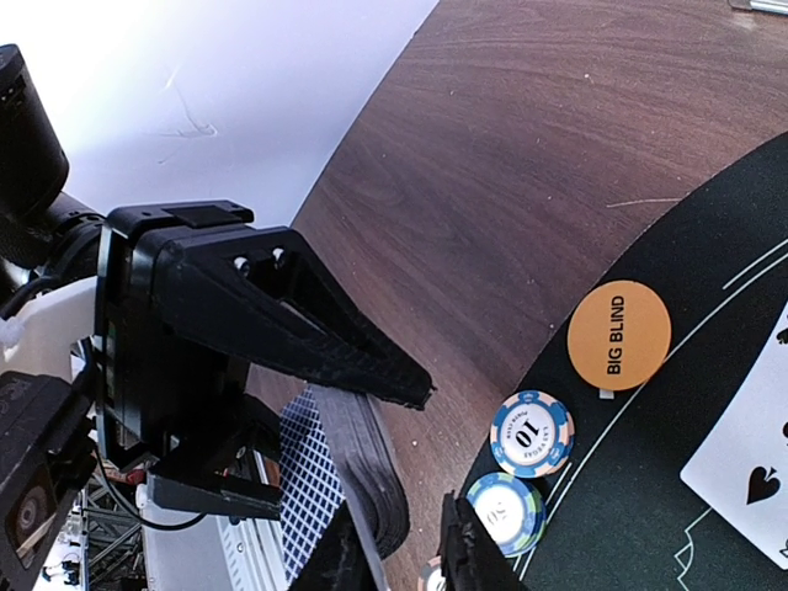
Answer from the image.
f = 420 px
Input: does the card fall within 200 mm of gripper tips
[a] Yes [b] No
Output: a
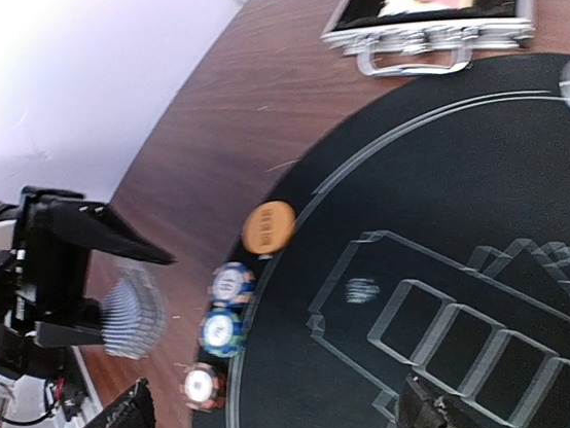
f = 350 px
Input: does the white chip located at (198, 380) fall within 100 mm of gripper tips
[a] Yes [b] No
Output: b
